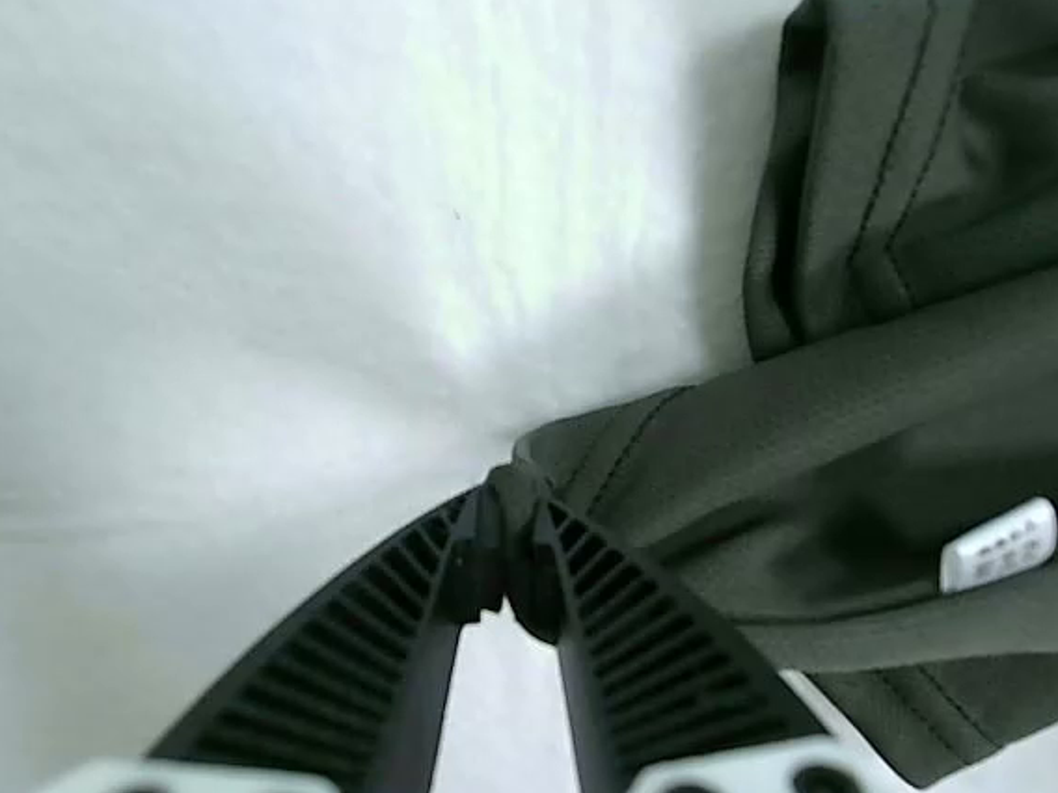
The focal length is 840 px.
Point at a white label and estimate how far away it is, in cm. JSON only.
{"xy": [995, 550], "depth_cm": 13.8}
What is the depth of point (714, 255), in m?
0.141
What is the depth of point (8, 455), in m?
0.157
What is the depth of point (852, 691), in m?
0.164
